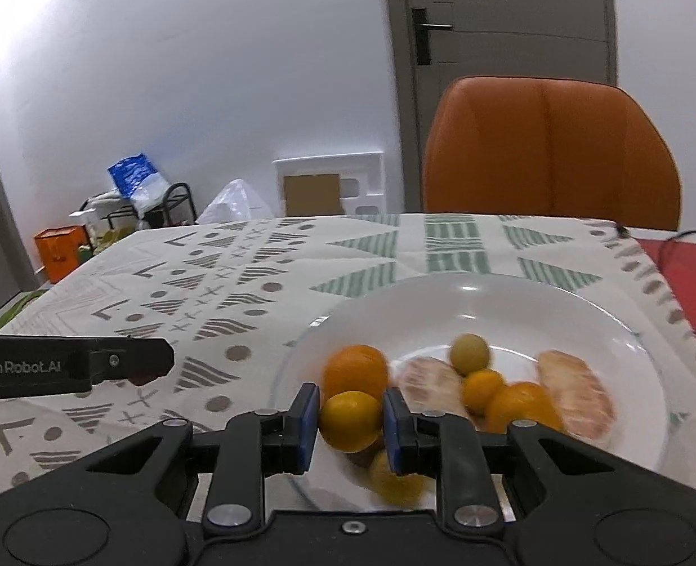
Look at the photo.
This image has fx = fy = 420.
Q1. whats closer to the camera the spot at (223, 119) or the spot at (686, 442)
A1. Going with the spot at (686, 442).

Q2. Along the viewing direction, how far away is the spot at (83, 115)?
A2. The camera is 1805 millimeters from the spot at (83, 115).

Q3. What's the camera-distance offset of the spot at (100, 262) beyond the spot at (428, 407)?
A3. About 297 millimeters.

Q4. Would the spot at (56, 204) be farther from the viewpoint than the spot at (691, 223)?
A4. yep

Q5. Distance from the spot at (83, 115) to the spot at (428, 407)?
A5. Straight line: 2376 millimeters.

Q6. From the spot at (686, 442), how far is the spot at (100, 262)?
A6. Straight line: 639 millimeters.

